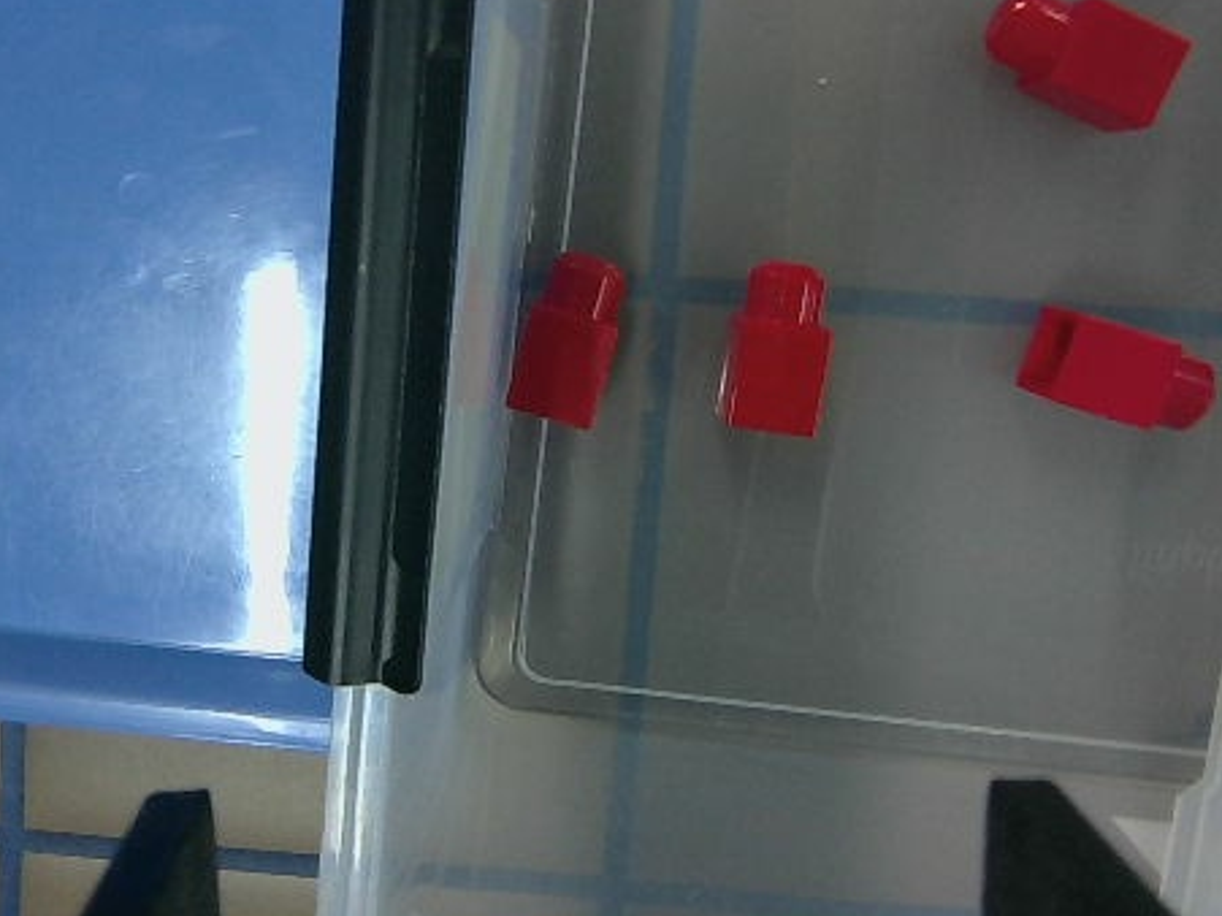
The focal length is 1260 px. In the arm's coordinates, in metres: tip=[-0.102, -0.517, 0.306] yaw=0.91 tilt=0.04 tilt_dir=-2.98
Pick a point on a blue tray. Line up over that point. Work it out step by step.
Blue tray: pixel (44, 4)
Going straight down, the gripper lands at: (560, 445)
Gap right in the picture ≈ -0.181 m
Gap up in the picture ≈ 0.164 m
Picture right, in the arm's axes = (cos(yaw), sin(yaw)) = (cos(0.91), sin(0.91)) = (0.614, 0.790)
Picture up, in the arm's axes = (-sin(yaw), cos(yaw)) = (-0.790, 0.614)
Move = gap right × picture right + gap up × picture up = -0.181 × (0.614, 0.790) + 0.164 × (-0.790, 0.614) = (-0.241, -0.042) m
New position = tip + move = (-0.102, -0.517) + (-0.241, -0.042) = (-0.343, -0.559) m
Distance to move = √((-0.241)² + (-0.042)²) = 0.245 m
Lined up before the move (within 0.02 m)? 0.245 ≥ 0.02, so no
